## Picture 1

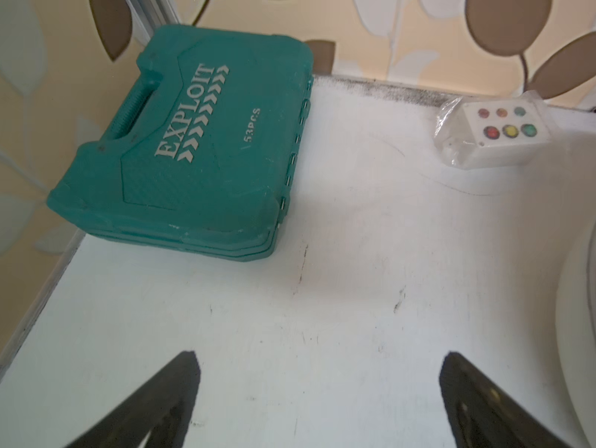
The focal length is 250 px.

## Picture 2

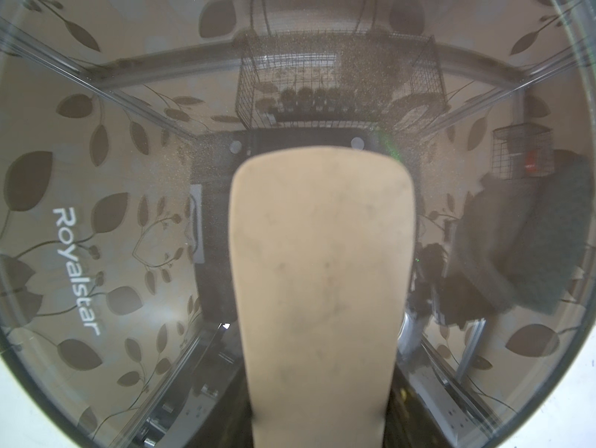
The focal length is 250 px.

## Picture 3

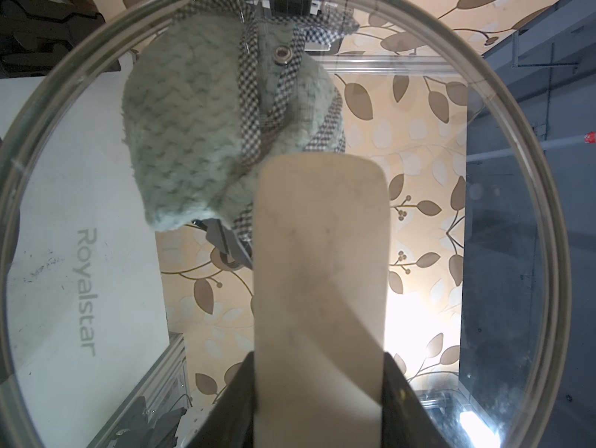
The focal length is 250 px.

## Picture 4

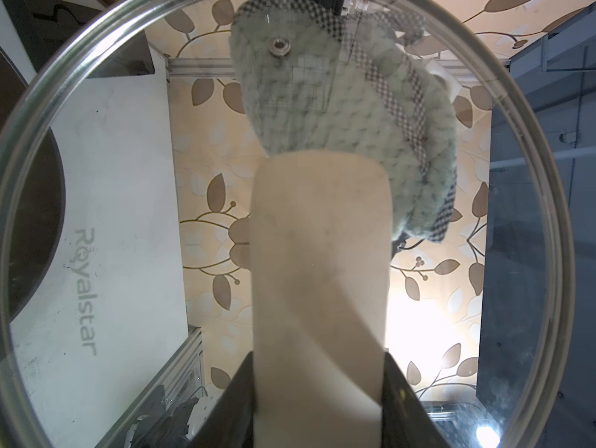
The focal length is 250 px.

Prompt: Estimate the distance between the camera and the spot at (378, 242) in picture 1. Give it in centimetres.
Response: About 24.5 centimetres.

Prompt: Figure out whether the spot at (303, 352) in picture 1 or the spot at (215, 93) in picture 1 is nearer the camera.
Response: Going with the spot at (303, 352) in picture 1.

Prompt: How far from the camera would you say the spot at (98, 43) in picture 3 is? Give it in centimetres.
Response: I'd estimate 11.1 centimetres.

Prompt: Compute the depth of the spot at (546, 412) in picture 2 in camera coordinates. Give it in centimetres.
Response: Maybe 23.9 centimetres.

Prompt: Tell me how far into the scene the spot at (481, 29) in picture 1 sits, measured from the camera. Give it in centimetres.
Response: The depth is 27.6 centimetres.

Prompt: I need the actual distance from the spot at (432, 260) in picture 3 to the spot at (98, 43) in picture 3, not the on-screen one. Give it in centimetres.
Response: About 87.2 centimetres.

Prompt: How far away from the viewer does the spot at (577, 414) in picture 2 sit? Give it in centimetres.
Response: 23.8 centimetres from the camera.

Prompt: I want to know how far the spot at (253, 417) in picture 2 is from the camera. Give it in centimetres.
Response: Estimated at 7.0 centimetres.

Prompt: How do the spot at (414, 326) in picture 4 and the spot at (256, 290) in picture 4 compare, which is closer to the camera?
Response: It looks like the spot at (256, 290) in picture 4 is nearer.

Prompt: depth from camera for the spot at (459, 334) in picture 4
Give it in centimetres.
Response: The depth is 78.6 centimetres.

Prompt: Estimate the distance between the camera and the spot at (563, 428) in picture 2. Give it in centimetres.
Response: 24.2 centimetres from the camera.

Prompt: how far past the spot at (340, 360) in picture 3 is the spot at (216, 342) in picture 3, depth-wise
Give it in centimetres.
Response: That's about 74.8 centimetres.

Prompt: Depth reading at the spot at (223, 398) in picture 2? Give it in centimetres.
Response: Depth: 7.1 centimetres.

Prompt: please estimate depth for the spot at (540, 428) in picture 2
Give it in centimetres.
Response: Roughly 24.3 centimetres from the viewpoint.

